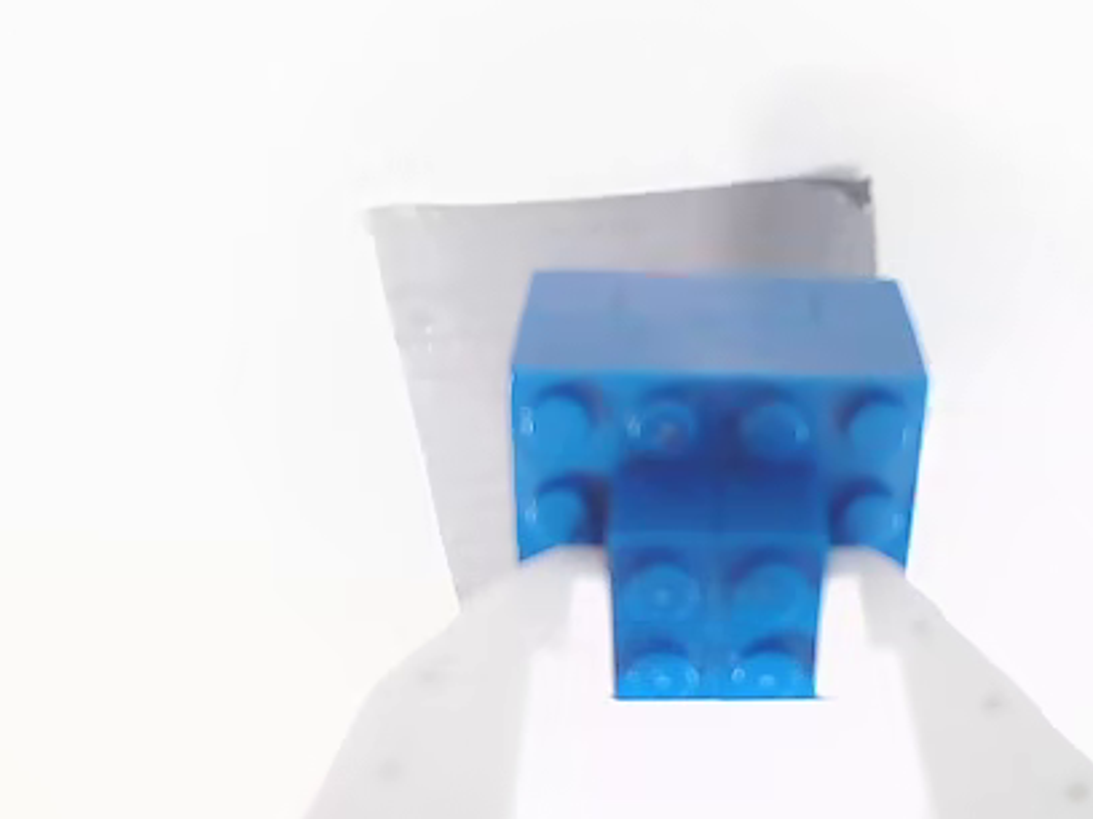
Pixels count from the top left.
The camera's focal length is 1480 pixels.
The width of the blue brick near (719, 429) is 3 centimetres.
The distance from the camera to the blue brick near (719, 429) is 12 centimetres.
